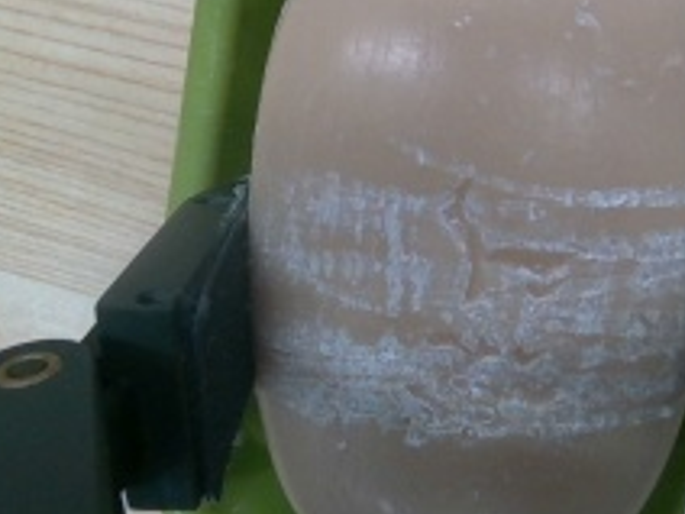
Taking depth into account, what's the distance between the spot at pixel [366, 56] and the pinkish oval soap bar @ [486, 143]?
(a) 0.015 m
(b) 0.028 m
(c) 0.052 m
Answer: (a)
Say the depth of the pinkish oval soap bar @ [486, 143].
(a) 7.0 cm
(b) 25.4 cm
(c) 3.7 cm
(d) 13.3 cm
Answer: (a)
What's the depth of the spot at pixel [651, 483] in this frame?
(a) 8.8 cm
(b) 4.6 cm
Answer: (a)
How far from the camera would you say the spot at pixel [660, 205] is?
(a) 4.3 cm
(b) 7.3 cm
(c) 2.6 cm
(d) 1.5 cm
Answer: (b)
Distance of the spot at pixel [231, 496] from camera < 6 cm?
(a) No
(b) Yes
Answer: (a)
